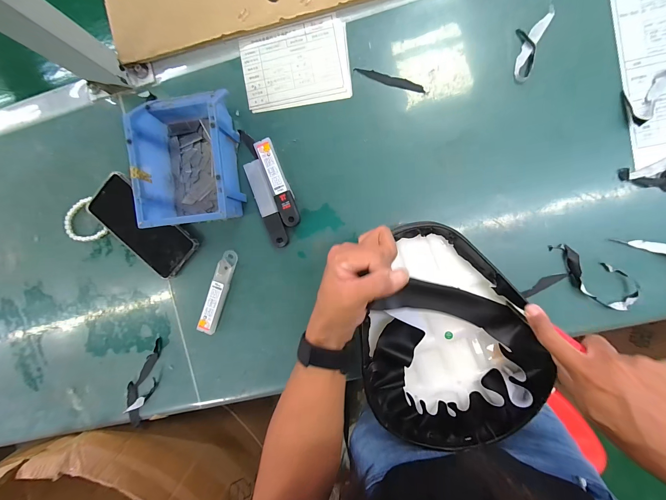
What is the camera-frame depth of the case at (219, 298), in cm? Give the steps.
Opposite edges: (232, 250), (204, 333)
True size parallel to the image plane ≈ 12.9 cm
Apparent size = √((232 - 204)² + (333 - 250)²) = 88 px
Focal length ≈ 280 px
Depth = focal length · true size / apparent size = 280 · 12.9 / 88 = 41.0 cm
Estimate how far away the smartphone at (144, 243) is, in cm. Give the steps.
Opposite edges: (99, 189), (184, 264)
True size parallel to the image plane ≈ 16.8 cm
Apparent size = √((184 - 99)² + (264 - 189)²) = 113 px
Depth = focal length · true size / apparent size = 280 · 16.8 / 113 = 41.6 cm
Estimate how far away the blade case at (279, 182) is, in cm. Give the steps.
Opposite edges: (261, 140), (295, 226)
True size parallel to the image plane ≈ 13.1 cm
Apparent size = √((295 - 261)² + (226 - 140)²) = 92 px
Depth = focal length · true size / apparent size = 280 · 13.1 / 92 = 39.9 cm
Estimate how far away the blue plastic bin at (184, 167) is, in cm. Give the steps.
Opposite edges: (175, 97), (191, 223)
True size parallel to the image plane ≈ 16.9 cm
Apparent size = √((191 - 175)² + (223 - 97)²) = 127 px
Depth = focal length · true size / apparent size = 280 · 16.9 / 127 = 37.3 cm
